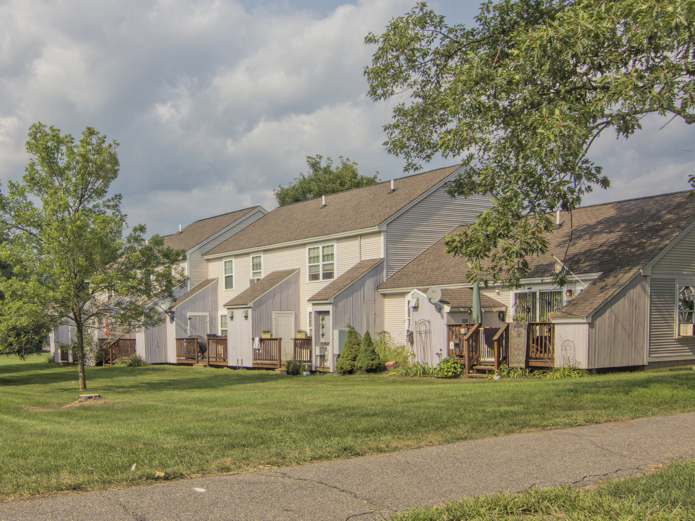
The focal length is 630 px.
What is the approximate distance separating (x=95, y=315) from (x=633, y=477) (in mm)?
14640

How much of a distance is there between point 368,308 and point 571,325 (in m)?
8.51

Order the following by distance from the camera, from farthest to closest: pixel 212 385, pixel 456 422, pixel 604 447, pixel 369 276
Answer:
pixel 369 276, pixel 212 385, pixel 456 422, pixel 604 447

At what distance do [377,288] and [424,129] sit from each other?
23.4ft

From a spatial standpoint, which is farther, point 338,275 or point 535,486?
point 338,275

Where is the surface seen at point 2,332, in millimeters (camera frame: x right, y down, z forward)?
(-8788, 1837, 15869)

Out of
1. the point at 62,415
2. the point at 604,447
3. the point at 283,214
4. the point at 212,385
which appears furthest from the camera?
the point at 283,214

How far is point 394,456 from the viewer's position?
695 centimetres

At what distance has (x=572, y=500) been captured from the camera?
5.16 m

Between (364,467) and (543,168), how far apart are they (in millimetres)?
8203

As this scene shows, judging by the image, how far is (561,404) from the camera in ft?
33.8

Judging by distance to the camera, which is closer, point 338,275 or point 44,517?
point 44,517

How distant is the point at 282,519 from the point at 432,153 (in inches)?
618

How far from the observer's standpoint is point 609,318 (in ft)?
55.9

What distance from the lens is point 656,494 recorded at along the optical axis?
5.20m

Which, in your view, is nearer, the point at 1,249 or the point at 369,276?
the point at 1,249

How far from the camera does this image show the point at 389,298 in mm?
24011

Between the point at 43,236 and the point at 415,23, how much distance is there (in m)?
10.8

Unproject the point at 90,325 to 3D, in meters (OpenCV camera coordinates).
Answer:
(-7.37, 1.86, 17.94)

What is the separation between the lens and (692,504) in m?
5.02

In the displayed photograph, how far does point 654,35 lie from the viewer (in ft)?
37.1

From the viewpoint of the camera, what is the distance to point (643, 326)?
58.5 feet

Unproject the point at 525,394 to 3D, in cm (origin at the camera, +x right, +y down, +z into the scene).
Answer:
(325, 246, 1168)
